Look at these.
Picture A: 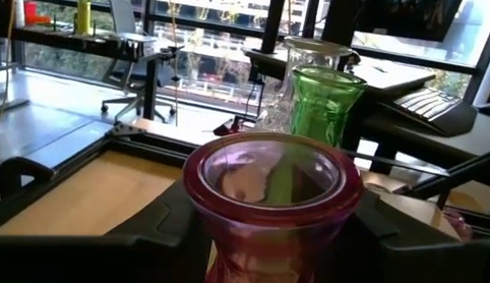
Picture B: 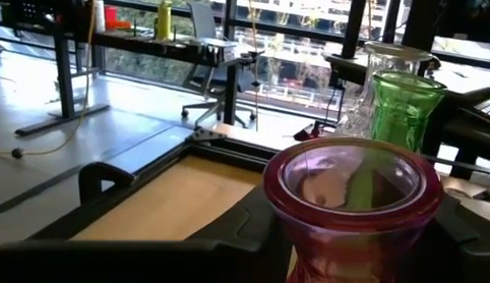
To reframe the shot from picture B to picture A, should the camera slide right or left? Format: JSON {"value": "right"}
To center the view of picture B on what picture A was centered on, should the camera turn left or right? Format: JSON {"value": "right"}
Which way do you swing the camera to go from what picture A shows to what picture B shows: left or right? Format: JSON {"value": "left"}
